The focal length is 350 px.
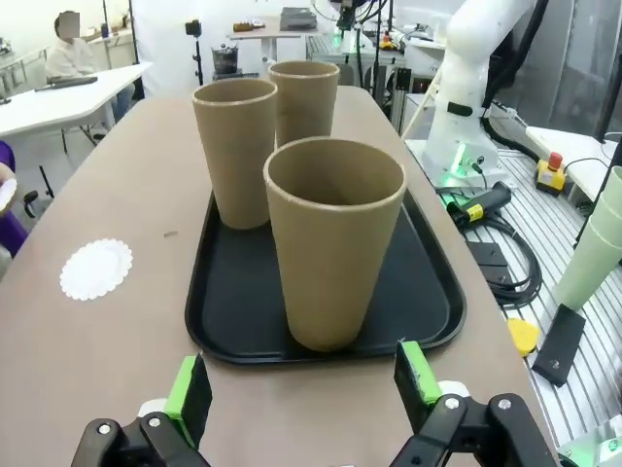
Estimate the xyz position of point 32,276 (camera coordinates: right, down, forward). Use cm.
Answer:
(-34.1, 4.8, 34.0)

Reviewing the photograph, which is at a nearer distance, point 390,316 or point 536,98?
point 390,316

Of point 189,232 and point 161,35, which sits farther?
point 161,35

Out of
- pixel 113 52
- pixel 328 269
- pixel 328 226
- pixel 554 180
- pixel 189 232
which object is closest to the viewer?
pixel 328 226

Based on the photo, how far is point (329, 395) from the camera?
0.261 m

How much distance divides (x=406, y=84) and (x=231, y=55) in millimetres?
1525

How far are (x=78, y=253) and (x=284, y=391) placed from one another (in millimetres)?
306

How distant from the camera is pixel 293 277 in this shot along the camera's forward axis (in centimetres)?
23.0

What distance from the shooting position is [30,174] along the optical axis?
2.264m

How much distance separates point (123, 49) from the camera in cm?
289.4

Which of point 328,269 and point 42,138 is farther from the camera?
point 42,138

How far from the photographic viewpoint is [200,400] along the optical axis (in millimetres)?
116

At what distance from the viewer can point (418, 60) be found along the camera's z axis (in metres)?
2.205

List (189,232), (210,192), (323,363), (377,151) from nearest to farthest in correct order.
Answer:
1. (377,151)
2. (323,363)
3. (189,232)
4. (210,192)

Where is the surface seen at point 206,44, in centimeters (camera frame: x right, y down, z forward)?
(-91.6, -174.0, 276.2)

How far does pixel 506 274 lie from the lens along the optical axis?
1.758 feet

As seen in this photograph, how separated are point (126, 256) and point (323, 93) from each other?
29.6cm

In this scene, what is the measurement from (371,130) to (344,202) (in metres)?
0.421

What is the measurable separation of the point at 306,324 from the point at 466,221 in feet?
1.588

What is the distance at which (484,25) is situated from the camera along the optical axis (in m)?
0.531

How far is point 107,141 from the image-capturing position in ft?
2.016

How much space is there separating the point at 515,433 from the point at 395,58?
2309 millimetres

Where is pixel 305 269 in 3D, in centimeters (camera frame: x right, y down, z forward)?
(-0.2, 2.0, 21.5)
